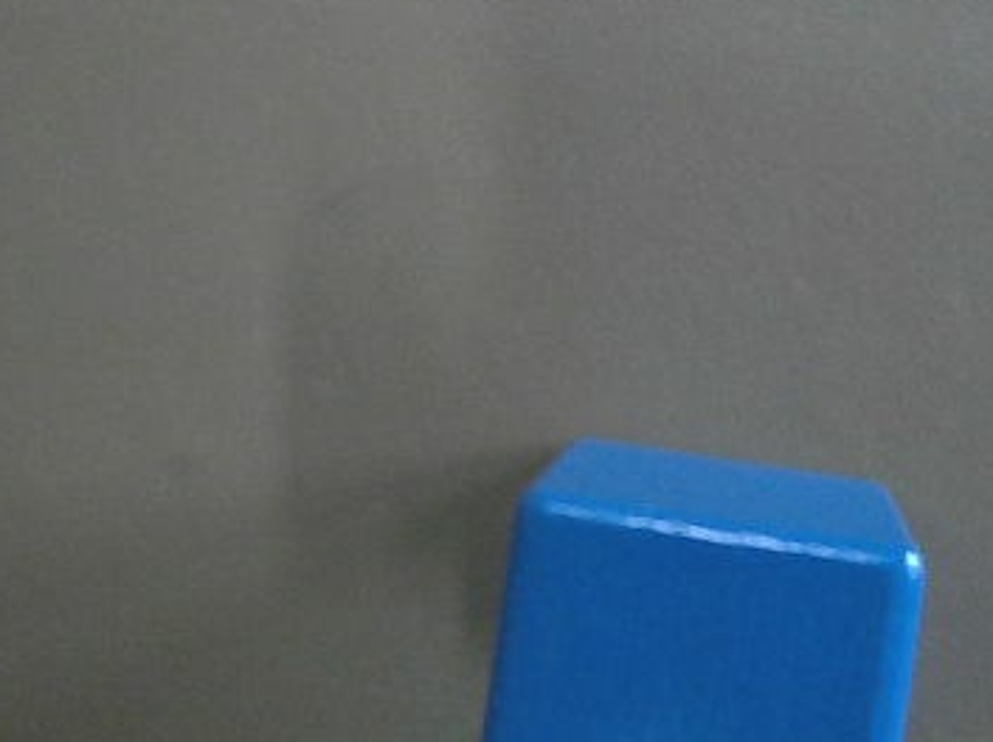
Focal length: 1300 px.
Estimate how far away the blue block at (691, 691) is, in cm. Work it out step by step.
Physical size ≈ 4.8 cm
Edges: (496, 666), (903, 719)
Apparent size = √((903 - 496)² + (719 - 666)²) = 410 px
Depth = focal length × physical size / apparent size = 1300 × 4.8 / 410 = 15.2 cm
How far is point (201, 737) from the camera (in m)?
0.204
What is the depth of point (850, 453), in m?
0.200
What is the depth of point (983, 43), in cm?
20.0
